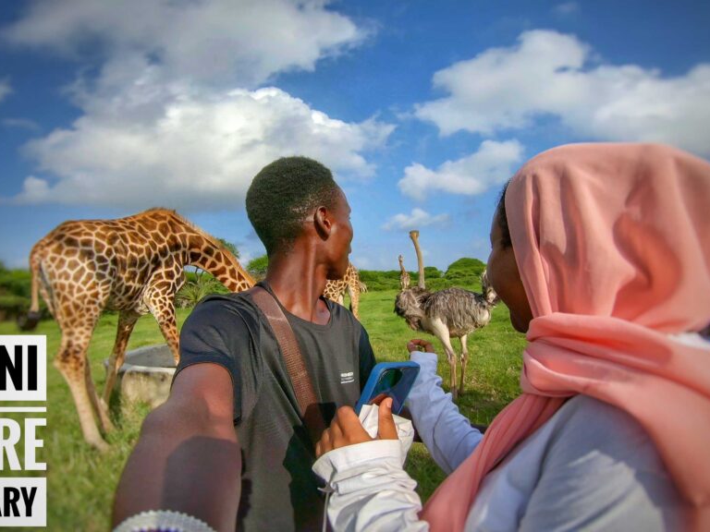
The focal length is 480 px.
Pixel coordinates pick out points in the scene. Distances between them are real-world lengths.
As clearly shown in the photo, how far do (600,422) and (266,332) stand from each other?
2.77 feet

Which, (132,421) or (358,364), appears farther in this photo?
(132,421)

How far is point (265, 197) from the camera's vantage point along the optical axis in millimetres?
1558

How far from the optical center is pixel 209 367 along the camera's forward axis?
1033 millimetres

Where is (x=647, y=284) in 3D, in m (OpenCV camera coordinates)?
(0.44, 0.03, 0.75)

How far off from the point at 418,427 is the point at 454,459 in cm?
14

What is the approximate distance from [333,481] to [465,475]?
255 millimetres

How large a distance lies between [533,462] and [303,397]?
73 cm

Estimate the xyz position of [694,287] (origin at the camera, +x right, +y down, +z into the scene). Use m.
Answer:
(0.46, 0.03, 0.67)

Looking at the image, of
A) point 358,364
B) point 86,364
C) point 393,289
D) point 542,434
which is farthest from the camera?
point 393,289

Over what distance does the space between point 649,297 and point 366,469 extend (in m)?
0.53

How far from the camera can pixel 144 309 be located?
11.9 ft

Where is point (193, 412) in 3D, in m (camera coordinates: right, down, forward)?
(-0.31, 0.28, 0.90)

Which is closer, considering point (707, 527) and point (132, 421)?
point (707, 527)

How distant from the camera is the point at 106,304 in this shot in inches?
129

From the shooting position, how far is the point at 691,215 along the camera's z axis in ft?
2.36

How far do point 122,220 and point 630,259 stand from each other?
11.7 feet

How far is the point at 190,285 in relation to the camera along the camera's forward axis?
16.8 feet

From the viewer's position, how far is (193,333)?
43.1 inches

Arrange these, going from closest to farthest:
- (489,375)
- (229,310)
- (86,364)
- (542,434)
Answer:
(542,434) < (229,310) < (86,364) < (489,375)

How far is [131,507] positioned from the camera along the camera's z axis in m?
0.66

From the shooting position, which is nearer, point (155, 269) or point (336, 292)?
point (155, 269)

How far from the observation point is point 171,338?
3.62m
